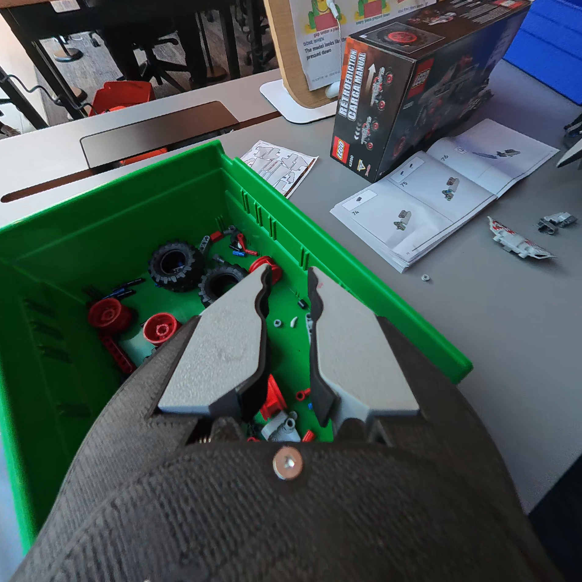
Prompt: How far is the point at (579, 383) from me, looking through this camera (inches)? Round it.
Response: 9 in.

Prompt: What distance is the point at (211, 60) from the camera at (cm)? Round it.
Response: 226 cm.

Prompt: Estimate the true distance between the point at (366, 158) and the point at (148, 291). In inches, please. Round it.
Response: 13 in.

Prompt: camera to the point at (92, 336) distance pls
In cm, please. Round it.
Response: 23 cm.

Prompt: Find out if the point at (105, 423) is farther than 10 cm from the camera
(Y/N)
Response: N.

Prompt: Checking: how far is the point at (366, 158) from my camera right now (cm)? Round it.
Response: 35 cm.

